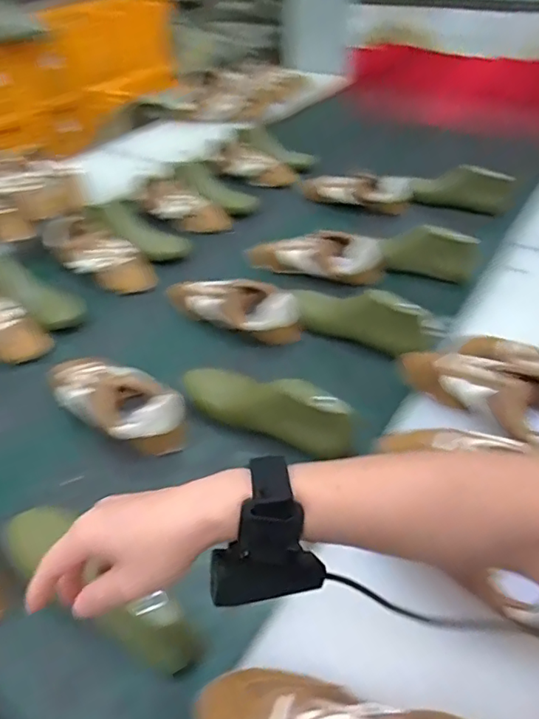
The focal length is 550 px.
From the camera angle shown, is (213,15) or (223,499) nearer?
(223,499)

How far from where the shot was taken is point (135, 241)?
1.086m

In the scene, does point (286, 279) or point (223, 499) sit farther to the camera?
point (286, 279)

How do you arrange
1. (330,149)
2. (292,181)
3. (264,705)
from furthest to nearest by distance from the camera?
(330,149), (292,181), (264,705)

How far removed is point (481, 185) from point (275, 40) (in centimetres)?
139.5

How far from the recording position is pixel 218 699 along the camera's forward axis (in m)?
0.429

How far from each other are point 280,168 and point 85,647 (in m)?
1.100

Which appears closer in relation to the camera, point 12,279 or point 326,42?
point 12,279

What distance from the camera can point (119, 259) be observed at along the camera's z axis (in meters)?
1.055

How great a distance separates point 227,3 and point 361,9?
0.533 metres

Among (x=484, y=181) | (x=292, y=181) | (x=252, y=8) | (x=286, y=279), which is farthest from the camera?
(x=252, y=8)

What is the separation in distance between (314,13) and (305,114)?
0.456 m

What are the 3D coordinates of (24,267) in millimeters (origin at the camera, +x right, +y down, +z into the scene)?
(-448, -168, 998)

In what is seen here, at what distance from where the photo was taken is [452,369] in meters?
0.659

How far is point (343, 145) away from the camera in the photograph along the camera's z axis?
1557mm

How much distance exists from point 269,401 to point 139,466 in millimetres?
190

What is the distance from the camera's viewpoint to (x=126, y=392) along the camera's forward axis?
2.379 feet

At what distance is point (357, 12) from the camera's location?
6.459 ft

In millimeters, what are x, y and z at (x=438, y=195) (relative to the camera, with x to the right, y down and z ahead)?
(367, -356, 1187)

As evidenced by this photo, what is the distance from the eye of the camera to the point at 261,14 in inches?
81.82

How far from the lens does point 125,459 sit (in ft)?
2.294

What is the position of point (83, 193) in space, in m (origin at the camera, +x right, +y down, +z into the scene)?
(-0.417, -0.371, 1.220)

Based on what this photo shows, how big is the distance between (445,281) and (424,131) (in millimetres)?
547
